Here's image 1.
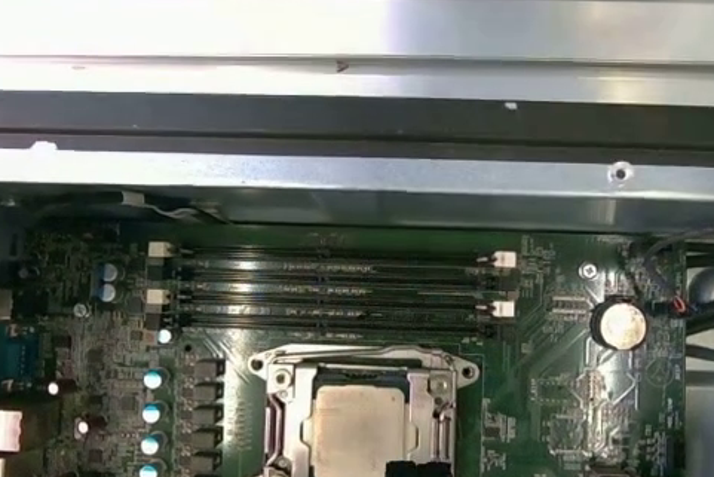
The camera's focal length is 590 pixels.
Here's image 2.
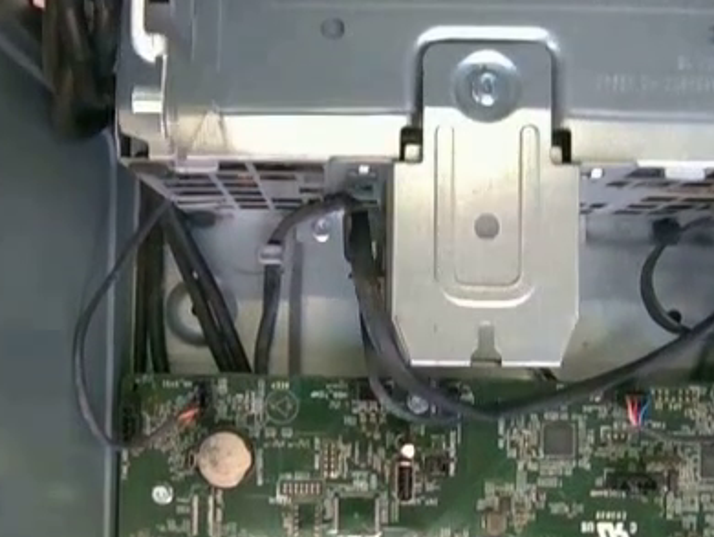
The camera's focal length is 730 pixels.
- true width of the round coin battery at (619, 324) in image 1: 2.4cm
